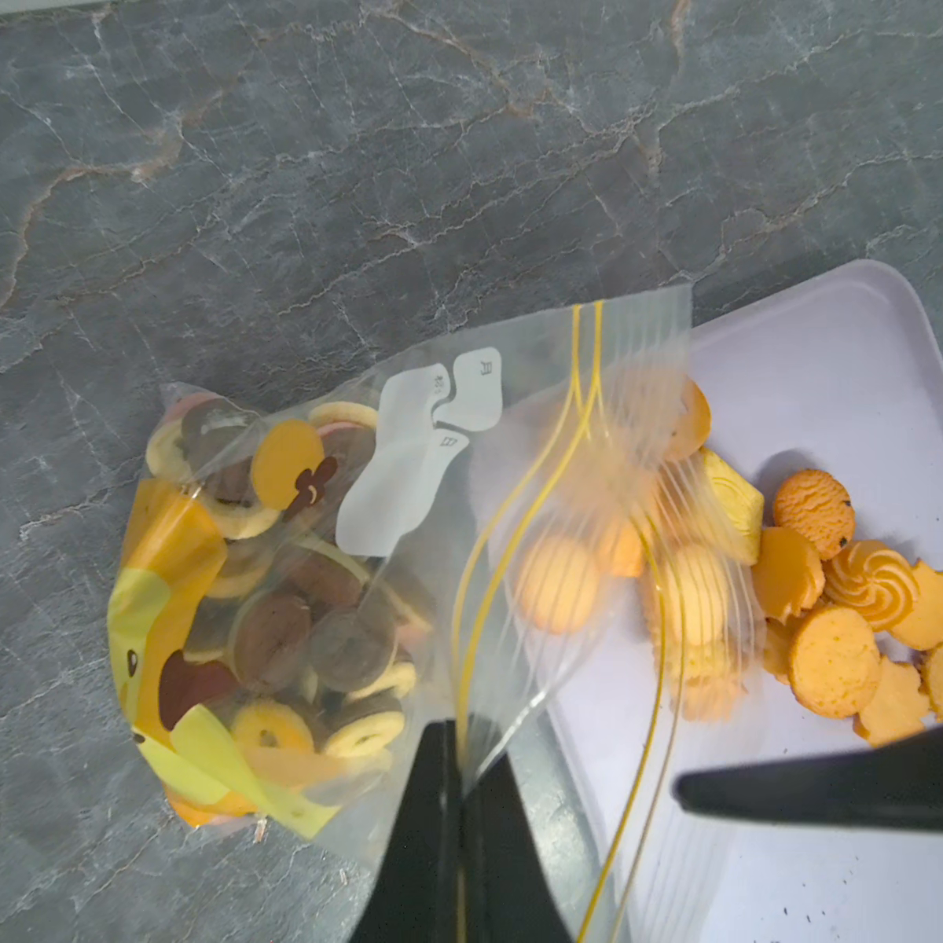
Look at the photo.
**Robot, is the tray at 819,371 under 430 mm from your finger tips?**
yes

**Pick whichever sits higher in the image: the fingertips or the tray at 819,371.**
the tray at 819,371

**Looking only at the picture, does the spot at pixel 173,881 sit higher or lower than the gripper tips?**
lower

